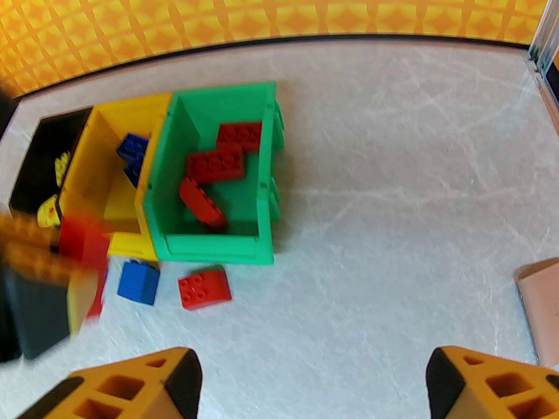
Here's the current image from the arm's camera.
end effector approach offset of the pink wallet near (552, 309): 121 mm
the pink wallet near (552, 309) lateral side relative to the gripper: right
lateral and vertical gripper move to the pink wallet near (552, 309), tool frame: right by 251 mm, down by 153 mm
